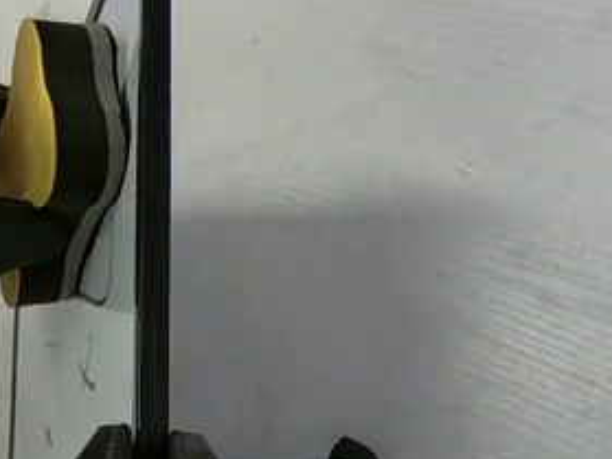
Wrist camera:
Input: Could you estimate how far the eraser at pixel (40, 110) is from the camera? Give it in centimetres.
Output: 16.9 cm.
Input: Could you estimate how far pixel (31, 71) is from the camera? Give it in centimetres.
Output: 17.1 cm.
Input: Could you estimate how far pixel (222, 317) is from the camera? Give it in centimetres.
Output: 32.3 cm.
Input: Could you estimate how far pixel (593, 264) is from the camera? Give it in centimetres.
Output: 28.3 cm.
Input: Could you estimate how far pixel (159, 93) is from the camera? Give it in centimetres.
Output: 16.0 cm.
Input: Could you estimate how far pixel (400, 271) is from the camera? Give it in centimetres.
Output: 30.4 cm.
